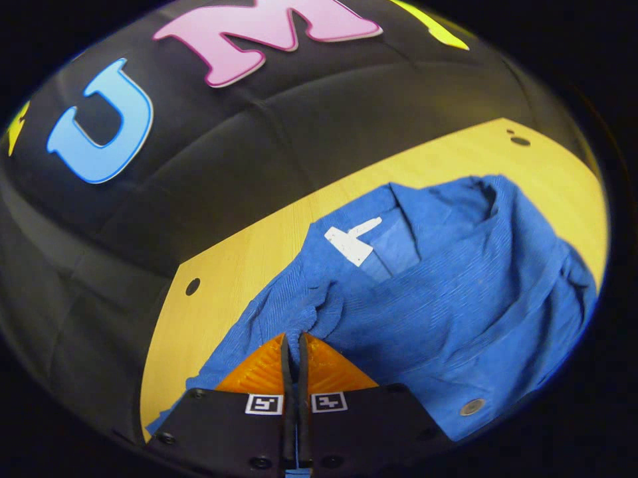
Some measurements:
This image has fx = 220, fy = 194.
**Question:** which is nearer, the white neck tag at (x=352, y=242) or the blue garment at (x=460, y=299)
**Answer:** The nearer one is the blue garment.

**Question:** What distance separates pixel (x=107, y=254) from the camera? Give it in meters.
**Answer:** About 0.344 m from the camera.

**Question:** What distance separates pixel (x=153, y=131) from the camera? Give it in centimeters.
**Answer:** 25.7 cm, roughly.

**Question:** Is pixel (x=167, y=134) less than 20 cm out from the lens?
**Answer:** no

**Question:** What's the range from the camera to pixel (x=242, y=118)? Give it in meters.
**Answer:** Estimated at 0.325 m.

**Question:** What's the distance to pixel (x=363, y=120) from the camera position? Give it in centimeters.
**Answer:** Pixel (x=363, y=120) sits about 37.6 cm away.

